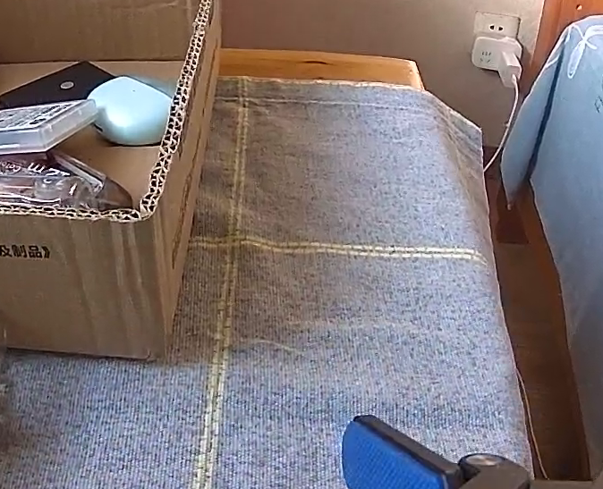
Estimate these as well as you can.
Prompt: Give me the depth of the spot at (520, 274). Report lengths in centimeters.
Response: 103.1 cm

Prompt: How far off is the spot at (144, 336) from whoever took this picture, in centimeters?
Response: 24.2 cm

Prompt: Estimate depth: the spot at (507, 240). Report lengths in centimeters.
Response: 111.4 cm

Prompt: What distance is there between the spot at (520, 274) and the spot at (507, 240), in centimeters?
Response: 10.0 cm

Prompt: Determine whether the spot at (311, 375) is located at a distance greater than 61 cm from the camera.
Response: nope

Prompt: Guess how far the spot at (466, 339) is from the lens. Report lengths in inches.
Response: 11.2 in

